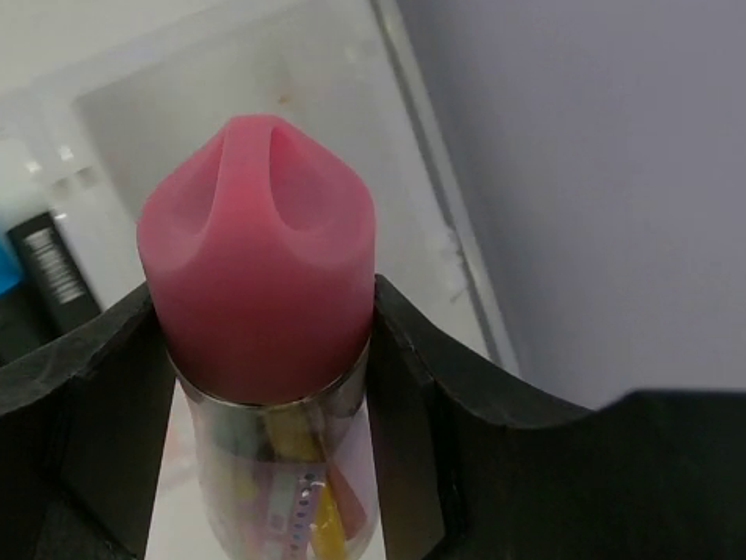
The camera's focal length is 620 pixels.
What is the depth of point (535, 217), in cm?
33.6
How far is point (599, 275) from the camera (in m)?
0.311
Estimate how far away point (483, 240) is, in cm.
36.4
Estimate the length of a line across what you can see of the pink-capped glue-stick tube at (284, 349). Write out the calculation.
True span ≈ 3.7 cm
Edges: (169, 351), (365, 348)
Span in the image = sqrt((365 - 169)^2 + (351 - 348)^2) = 196 px
